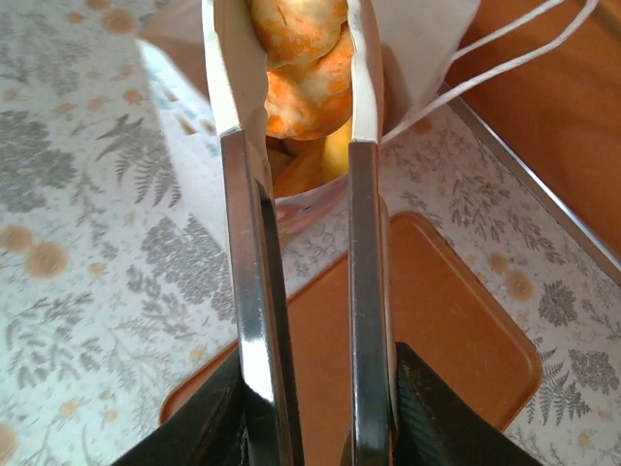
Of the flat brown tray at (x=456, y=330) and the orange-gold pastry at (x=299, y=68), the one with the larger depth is the flat brown tray.
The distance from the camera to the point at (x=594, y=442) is 0.451 metres.
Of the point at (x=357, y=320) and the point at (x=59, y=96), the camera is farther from the point at (x=59, y=96).
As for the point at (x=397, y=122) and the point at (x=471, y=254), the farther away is the point at (x=471, y=254).
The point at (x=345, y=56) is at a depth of 0.129 metres.
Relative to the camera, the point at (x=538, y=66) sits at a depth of 0.476 metres.
